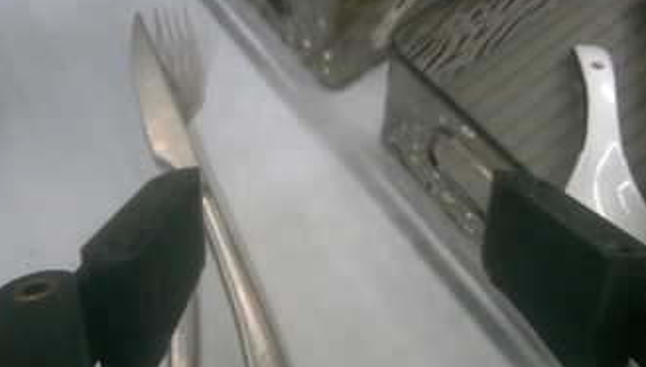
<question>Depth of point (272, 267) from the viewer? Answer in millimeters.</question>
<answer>about 205 mm</answer>
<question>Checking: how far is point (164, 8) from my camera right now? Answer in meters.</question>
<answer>about 0.262 m</answer>
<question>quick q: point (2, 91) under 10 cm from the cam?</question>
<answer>no</answer>
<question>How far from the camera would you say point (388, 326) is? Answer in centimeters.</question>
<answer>about 19.4 cm</answer>
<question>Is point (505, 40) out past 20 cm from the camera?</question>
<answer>yes</answer>
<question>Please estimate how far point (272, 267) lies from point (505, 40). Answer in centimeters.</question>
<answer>about 17.6 cm</answer>
